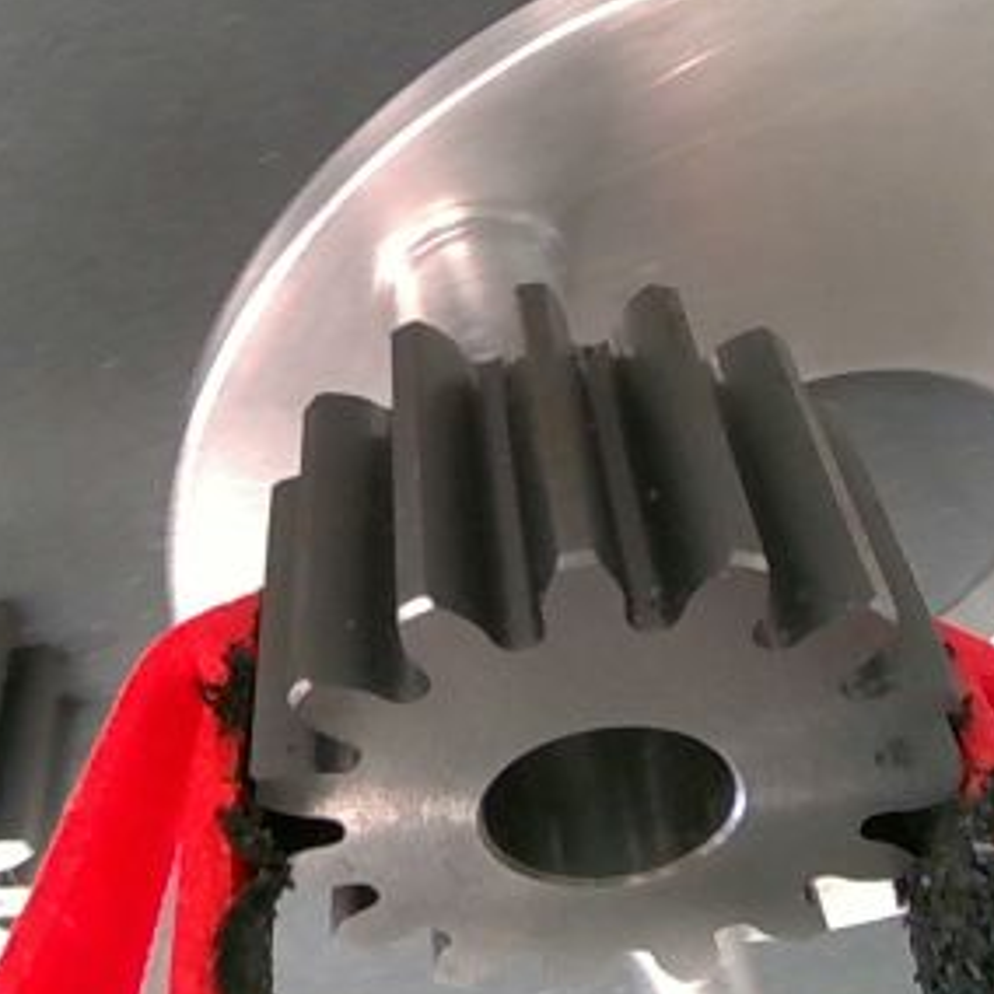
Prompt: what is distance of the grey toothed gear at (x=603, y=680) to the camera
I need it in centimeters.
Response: 7.4 centimeters

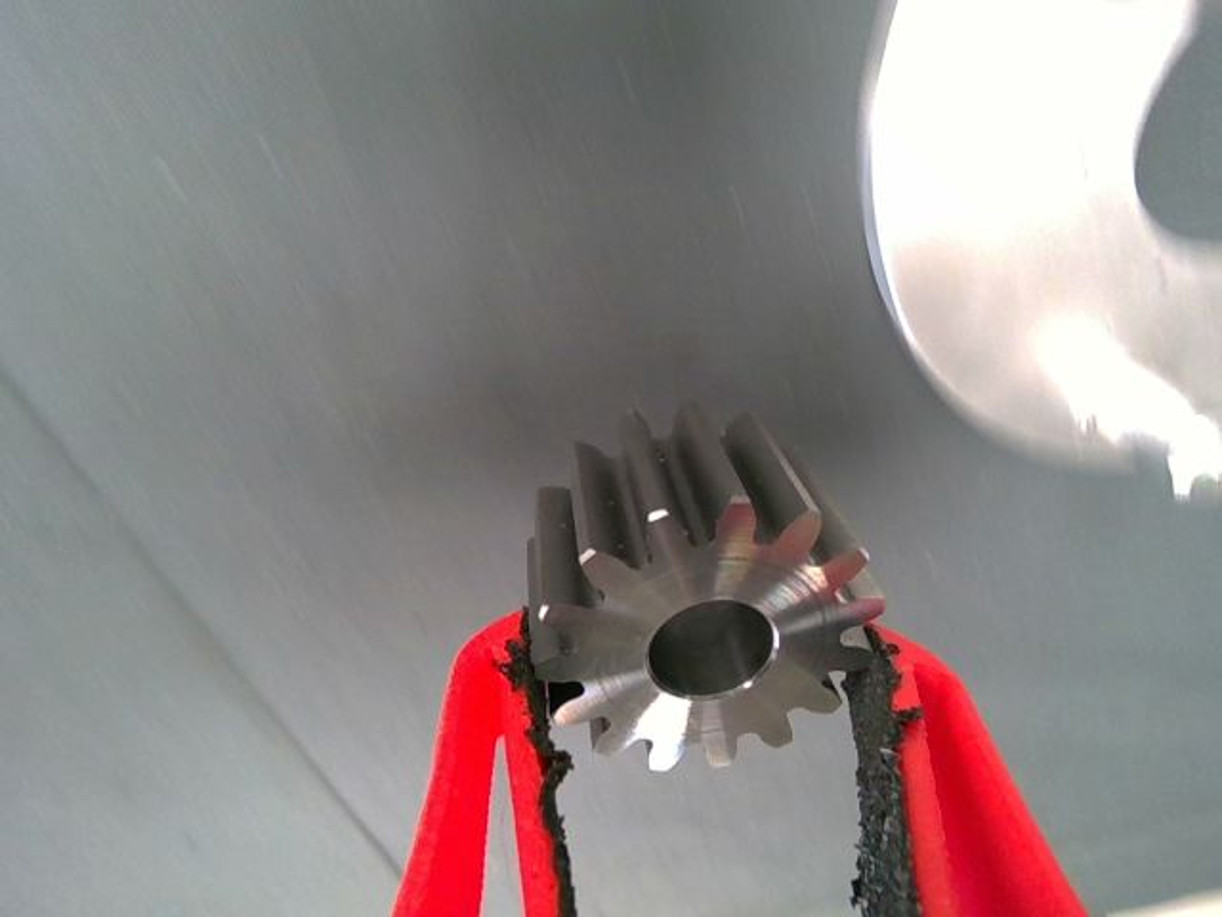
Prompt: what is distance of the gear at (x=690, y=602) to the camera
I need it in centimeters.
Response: 8.3 centimeters

